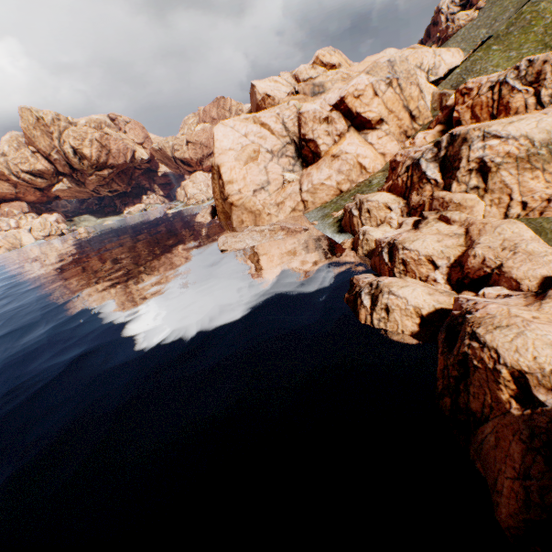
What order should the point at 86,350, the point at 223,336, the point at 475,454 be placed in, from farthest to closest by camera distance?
the point at 86,350
the point at 223,336
the point at 475,454

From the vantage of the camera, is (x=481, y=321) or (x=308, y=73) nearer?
(x=481, y=321)

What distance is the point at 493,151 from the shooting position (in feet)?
74.1

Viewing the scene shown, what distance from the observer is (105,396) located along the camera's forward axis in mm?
18157

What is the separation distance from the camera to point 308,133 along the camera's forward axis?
187 feet

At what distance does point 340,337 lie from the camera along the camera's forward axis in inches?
713

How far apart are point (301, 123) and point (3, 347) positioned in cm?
5698

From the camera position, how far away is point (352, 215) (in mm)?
33285

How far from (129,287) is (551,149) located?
4250 cm

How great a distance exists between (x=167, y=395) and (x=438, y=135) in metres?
57.6

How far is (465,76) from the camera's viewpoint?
61.4 meters

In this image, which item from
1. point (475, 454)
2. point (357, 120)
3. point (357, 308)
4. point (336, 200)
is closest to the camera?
point (475, 454)

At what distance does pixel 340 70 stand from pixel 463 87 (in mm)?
34001

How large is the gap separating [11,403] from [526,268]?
31.9m

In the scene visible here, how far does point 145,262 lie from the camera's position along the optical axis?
46763 millimetres

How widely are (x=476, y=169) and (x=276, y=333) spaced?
20.7 m

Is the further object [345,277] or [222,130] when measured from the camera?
[222,130]

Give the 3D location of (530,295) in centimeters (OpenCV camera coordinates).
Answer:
(1163, 86, 1331)

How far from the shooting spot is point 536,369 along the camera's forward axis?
29.4 ft

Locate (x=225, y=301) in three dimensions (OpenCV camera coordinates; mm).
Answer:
(-4546, 2286, 26626)

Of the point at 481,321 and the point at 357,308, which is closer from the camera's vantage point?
the point at 481,321

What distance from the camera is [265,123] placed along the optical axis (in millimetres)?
59541

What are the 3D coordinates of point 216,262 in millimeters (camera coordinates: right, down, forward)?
(-7743, -1841, 38254)
